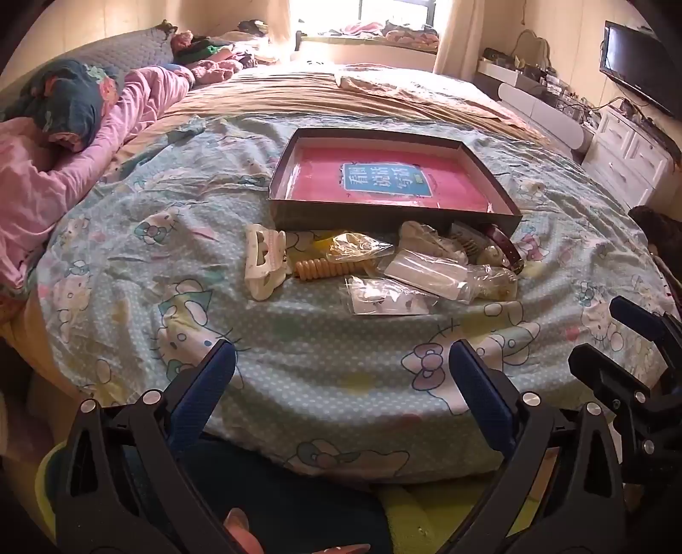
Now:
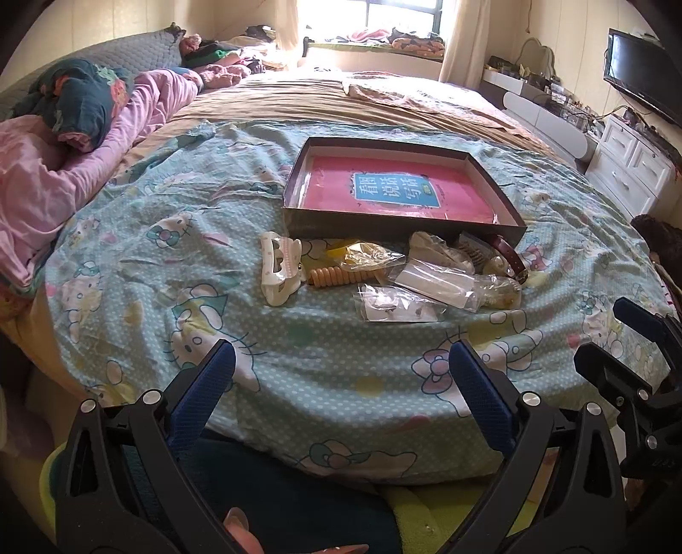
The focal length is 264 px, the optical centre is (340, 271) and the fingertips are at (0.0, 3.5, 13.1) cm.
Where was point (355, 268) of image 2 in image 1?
[341, 259]
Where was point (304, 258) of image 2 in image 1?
[290, 250]
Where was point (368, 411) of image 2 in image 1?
[356, 409]
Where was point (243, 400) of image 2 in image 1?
[229, 398]
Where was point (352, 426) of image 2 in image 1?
[339, 425]
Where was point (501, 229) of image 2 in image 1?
[496, 218]
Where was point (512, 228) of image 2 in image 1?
[507, 217]
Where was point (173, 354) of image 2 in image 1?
[159, 351]
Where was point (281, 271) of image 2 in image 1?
[264, 264]
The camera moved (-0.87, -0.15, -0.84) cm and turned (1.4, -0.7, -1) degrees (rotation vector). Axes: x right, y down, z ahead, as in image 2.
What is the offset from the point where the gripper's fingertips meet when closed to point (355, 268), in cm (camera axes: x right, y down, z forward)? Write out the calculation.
Match in image 1: (341, 259)
Lens distortion: small
With the camera's turn undone = (341, 259) rotated by (-1.4, 0.7, 1) degrees = (344, 266)
Parallax in x = 344 - 355 = -11 px
Pixels from centre = 344 - 340 = 4 px
Depth = (focal length × move right - pixels from centre × move ahead) / parallax = (264 × (-0.87) - 4 × (-0.84)) / (-11) = (-229.68 - (-3.36)) / (-11) = -226.32 / (-11) = 20.6 cm
Right of the camera = (x - centre x) × depth / focal length = (355 - 340) × 20.6 / 264 = 1.2 cm
Down from the camera = (y - centre y) × depth / focal length = (268 - 271) × 20.6 / 264 = -0.2 cm
Offset = (right, down, depth) - fingertips = (1.2, -0.2, 20.6) - (0.0, 3.5, 13.1) = (1.2, -3.7, 7.5) cm
Between the fingers? no
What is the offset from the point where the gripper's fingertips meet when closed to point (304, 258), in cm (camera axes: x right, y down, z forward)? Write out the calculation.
Match in image 1: (290, 250)
Lens distortion: small
With the camera's turn undone = (290, 250) rotated by (-1.4, 0.7, 1) degrees = (294, 256)
Parallax in x = 294 - 304 = -10 px
Pixels from centre = 294 - 340 = -46 px
Depth = (focal length × move right - pixels from centre × move ahead) / parallax = (264 × (-0.87) - (-46) × (-0.84)) / (-10) = (-229.68 - 38.64) / (-10) = -268.32 / (-10) = 26.8 cm
Right of the camera = (x - centre x) × depth / focal length = (304 - 340) × 26.8 / 264 = -3.7 cm
Down from the camera = (y - centre y) × depth / focal length = (258 - 271) × 26.8 / 264 = -1.3 cm
Offset = (right, down, depth) - fingertips = (-3.7, -1.3, 26.8) - (0.0, 3.5, 13.1) = (-3.7, -4.8, 13.7) cm
Between the fingers? no
